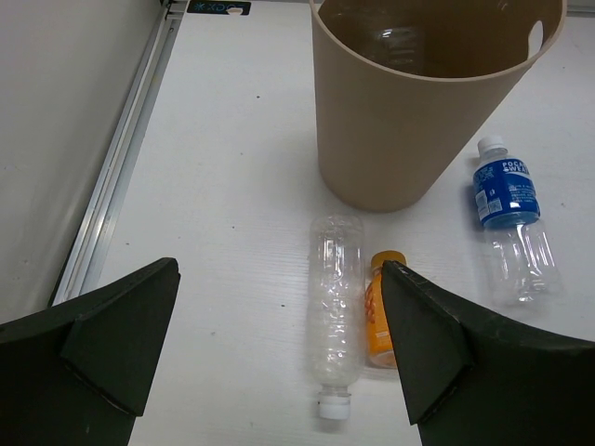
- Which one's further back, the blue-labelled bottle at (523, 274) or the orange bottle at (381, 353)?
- the blue-labelled bottle
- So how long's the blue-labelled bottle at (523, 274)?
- 18.9 centimeters
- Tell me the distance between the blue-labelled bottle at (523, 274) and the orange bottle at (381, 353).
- 21.8 centimeters
